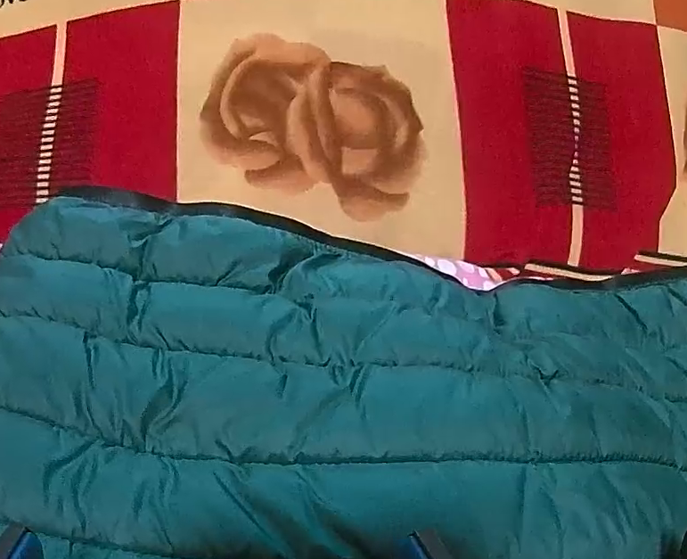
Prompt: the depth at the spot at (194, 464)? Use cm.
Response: Approximately 15.4cm

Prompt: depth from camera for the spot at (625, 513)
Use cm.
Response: Approximately 15.4cm

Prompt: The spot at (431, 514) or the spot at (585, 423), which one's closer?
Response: The spot at (431, 514)

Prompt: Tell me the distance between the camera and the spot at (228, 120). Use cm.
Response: Approximately 49.4cm

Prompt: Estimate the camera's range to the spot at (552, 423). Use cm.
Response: Approximately 18.0cm

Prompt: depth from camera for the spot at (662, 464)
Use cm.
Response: Approximately 17.9cm

